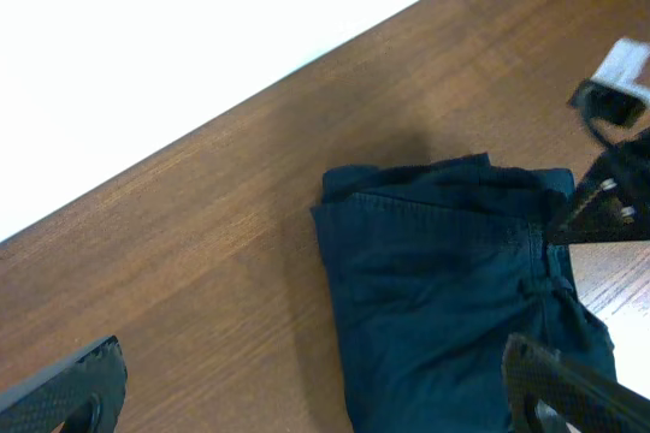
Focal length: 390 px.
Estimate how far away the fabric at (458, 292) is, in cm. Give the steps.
Actual size ≈ 20.9 cm
Opposite edges: (335, 315), (571, 272)
Size in pixels = sqrt((571 - 335)^2 + (315 - 272)^2) = 240 px
Distance from the camera = focal length * actual size / size in pixels = 390 * 20.9 / 240 = 34.0 cm
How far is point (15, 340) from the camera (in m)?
0.378
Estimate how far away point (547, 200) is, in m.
0.356
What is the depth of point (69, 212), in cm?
41.6
